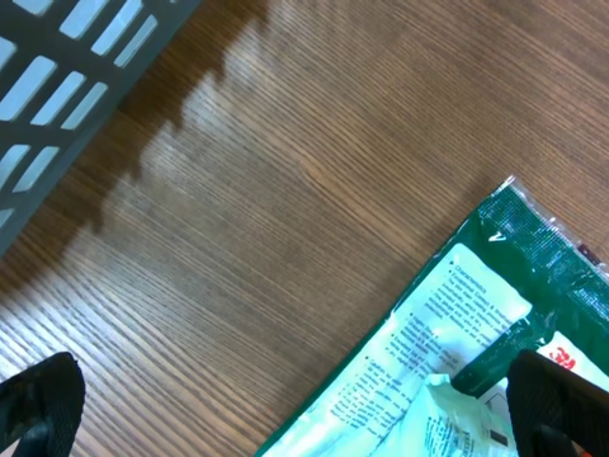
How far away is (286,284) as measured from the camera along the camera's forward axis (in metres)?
0.24

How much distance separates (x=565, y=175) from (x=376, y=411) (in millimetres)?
170

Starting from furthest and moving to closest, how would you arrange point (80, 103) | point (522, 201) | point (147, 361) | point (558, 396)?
1. point (147, 361)
2. point (522, 201)
3. point (80, 103)
4. point (558, 396)

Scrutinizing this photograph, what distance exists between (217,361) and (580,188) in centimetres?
23.2

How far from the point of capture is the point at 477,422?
0.20 metres

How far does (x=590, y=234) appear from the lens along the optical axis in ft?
0.77

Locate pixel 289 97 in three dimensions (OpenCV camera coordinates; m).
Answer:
(-0.008, -0.074, 0.233)

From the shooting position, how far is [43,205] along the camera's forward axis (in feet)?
0.79

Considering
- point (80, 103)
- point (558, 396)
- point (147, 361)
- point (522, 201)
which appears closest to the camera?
point (558, 396)

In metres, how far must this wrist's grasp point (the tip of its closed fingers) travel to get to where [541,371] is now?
0.05

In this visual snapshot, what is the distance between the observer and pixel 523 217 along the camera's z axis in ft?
0.73

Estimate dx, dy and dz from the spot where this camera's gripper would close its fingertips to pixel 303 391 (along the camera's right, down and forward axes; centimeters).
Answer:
(0.2, 6.3, 15.0)

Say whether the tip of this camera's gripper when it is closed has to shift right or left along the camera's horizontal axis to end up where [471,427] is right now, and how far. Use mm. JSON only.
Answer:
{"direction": "right", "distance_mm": 83}

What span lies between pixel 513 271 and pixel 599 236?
6.0 centimetres

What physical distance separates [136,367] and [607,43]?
12.88 inches

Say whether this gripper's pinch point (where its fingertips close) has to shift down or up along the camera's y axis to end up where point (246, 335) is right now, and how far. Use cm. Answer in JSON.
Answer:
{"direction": "down", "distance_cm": 3.0}

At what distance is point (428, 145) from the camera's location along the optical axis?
0.765 feet

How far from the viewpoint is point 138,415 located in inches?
9.80

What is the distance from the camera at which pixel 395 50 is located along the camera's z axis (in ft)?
0.75

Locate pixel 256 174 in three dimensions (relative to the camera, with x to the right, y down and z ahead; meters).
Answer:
(-0.027, -0.031, 0.236)

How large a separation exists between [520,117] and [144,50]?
203 mm

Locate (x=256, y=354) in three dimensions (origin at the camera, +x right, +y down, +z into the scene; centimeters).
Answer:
(-2.8, 7.5, 24.4)

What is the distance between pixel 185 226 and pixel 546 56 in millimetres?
224

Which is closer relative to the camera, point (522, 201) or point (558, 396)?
point (558, 396)

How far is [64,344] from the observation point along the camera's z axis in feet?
0.81

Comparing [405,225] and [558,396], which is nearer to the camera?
[558,396]

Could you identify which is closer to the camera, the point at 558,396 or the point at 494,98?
the point at 558,396
